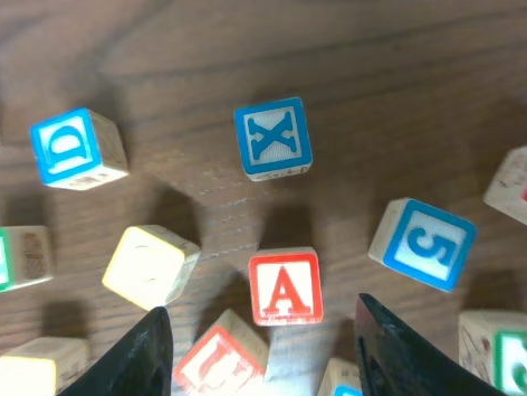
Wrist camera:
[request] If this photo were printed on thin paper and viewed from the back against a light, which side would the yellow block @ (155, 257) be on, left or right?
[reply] right
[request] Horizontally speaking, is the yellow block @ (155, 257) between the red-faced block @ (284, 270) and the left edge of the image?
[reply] yes
